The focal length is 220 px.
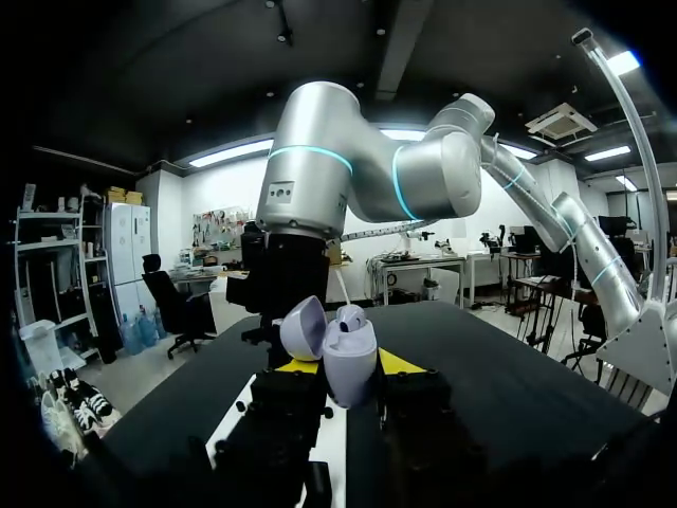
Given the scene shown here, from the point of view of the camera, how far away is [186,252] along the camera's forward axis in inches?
112.63

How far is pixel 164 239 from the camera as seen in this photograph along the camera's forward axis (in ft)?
8.21

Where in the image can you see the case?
[349,359]

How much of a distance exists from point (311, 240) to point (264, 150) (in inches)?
139.87

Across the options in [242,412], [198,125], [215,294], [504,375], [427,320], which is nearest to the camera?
[242,412]

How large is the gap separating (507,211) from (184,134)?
5567 mm

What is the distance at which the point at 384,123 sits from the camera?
2592 mm

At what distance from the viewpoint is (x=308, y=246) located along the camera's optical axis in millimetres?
207

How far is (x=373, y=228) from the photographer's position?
3.08m

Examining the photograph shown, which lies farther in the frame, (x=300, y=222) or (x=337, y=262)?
(x=337, y=262)

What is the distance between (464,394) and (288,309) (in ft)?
0.85

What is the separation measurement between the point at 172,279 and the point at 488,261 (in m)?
4.85

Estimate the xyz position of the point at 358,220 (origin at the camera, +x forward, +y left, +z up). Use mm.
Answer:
(3084, -56, 642)

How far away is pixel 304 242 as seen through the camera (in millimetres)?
205

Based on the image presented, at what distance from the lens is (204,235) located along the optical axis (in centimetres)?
299.7

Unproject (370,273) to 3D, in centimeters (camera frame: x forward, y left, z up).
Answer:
(295.3, -22.1, -9.3)

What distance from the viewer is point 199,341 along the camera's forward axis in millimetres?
2067

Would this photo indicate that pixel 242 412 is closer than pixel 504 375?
Yes
